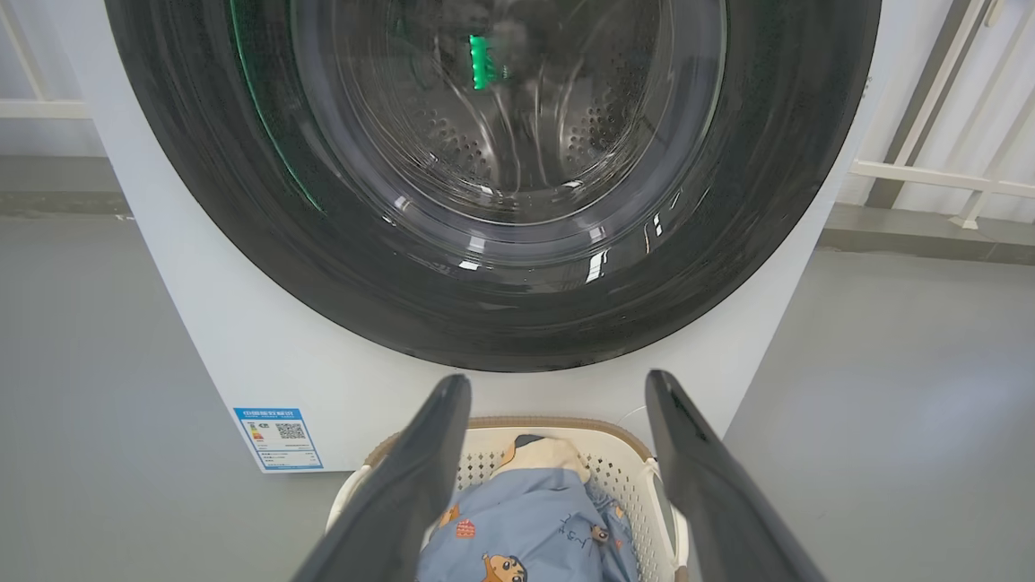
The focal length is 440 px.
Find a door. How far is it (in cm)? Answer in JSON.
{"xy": [760, 221], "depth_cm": 34.3}
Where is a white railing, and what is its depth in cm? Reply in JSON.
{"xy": [1002, 185], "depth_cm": 126.2}
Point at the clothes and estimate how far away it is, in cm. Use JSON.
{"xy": [535, 543], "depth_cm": 38.8}
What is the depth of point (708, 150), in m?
0.330
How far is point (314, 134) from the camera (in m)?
0.307
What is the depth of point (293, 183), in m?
0.310
